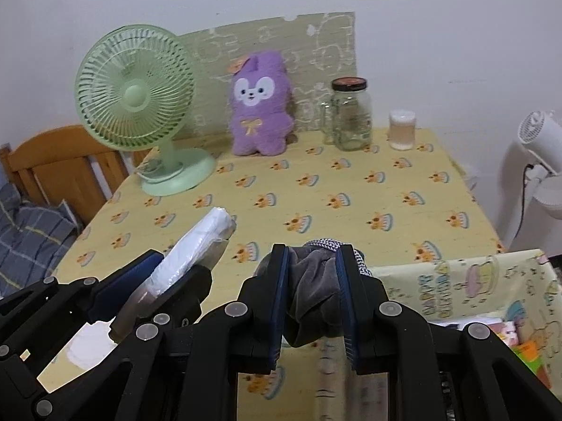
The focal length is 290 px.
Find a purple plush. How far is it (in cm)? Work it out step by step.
Pixel: (260, 124)
Edge pixels: (231, 103), (287, 103)
Apparent span = 287 - 231 = 56 px
True span: about 11.7 cm
Depth = focal length * true span / apparent span = 290 * 11.7 / 56 = 60.6 cm
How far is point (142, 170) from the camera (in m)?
0.601
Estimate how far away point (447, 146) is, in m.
0.687
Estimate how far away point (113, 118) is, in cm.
37.5
